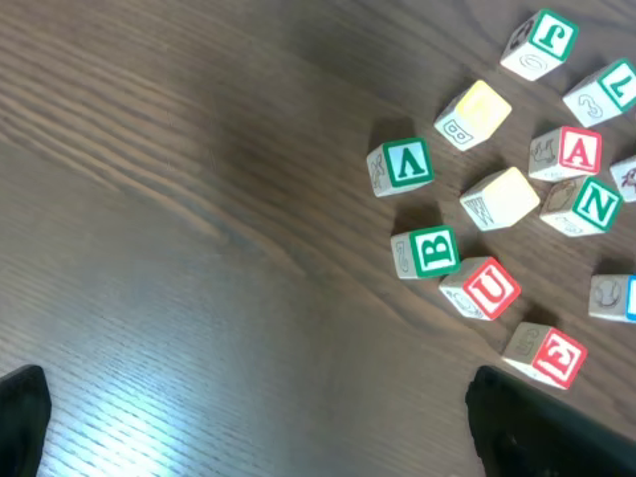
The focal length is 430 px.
Operator: If you counted objects on each side of the photo's vertical midline, which side's count, right or left, would include the red-faced cube located at (480, 289)?
Robot: right
Operator: Which way, right or left, is the wrong direction to pan the camera to centre the red-faced cube located at (480, 289)?
Robot: left
